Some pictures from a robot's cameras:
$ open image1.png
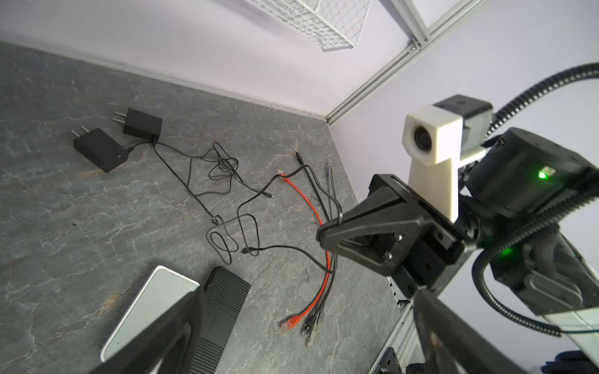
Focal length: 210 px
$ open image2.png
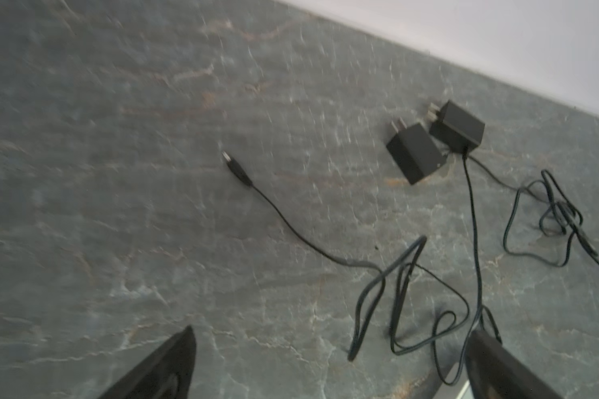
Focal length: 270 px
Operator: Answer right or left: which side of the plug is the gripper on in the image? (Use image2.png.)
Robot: left
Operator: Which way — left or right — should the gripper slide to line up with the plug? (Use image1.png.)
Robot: left
